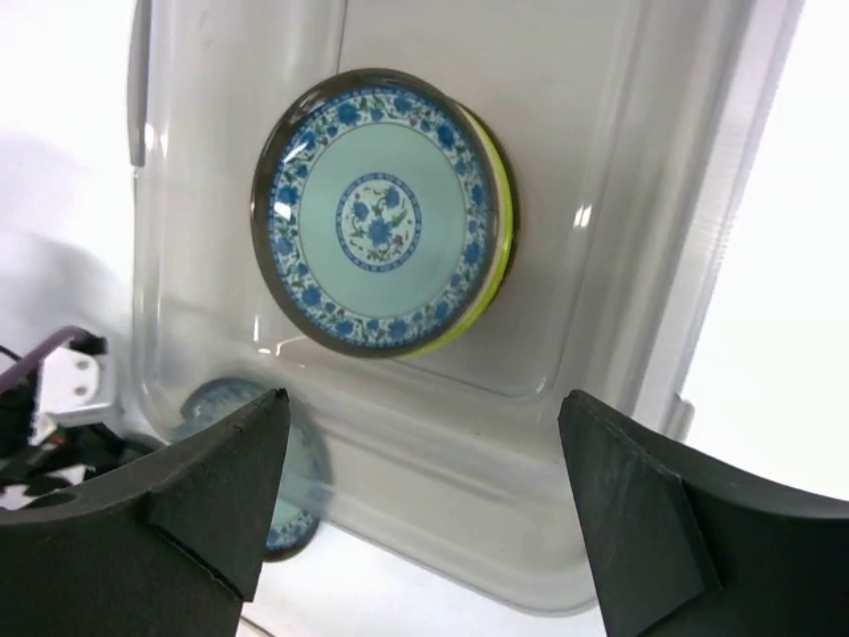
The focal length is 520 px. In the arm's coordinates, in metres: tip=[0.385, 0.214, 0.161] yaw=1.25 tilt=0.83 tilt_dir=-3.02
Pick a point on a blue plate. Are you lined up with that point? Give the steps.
Blue plate: pixel (376, 215)
Where the gripper would land, going straight down: (553, 326)
Gap right in the picture ≈ -0.085 m
Gap up in the picture ≈ 0.063 m
Picture right, in the arm's axes = (cos(yaw), sin(yaw)) = (cos(1.25), sin(1.25)) = (0.315, 0.949)
Picture up, in the arm's axes = (-sin(yaw), cos(yaw)) = (-0.949, 0.315)
Move = gap right × picture right + gap up × picture up = -0.085 × (0.315, 0.949) + 0.063 × (-0.949, 0.315) = (-0.087, -0.061) m
Target = tip + move = (0.385, 0.214) + (-0.087, -0.061) = (0.298, 0.153) m
Length of the move = √((-0.087)² + (-0.061)²) = 0.106 m
Lined up (within 0.02 m)? 0.106 ≥ 0.02, so no
